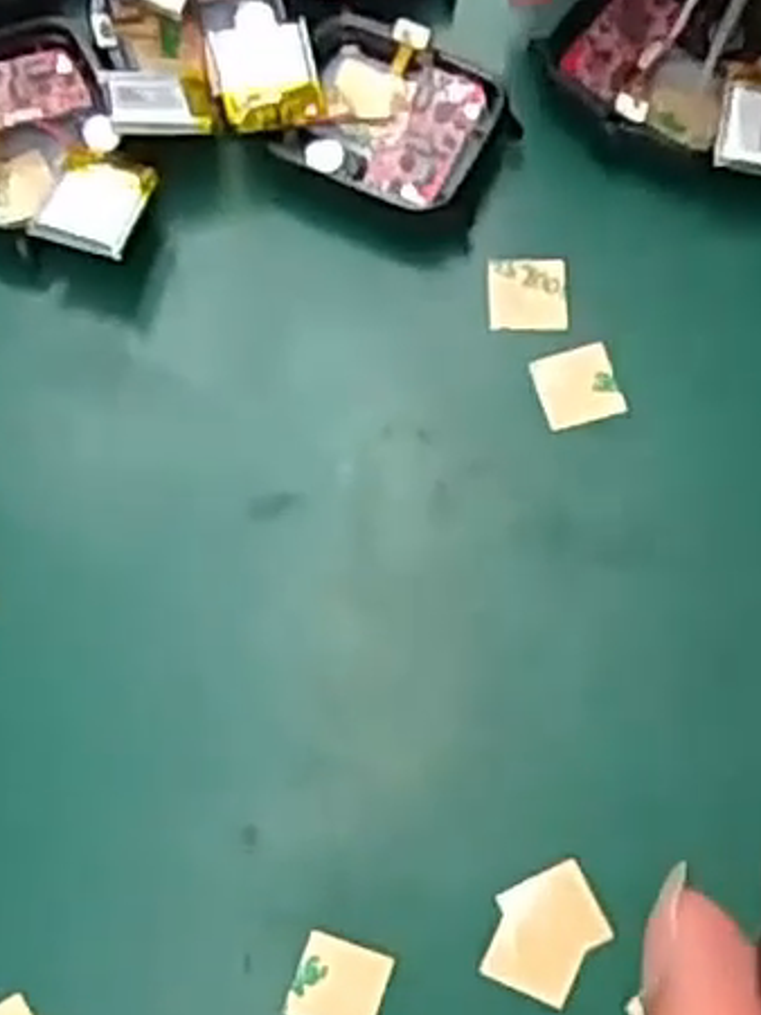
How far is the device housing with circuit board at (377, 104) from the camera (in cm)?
28.9
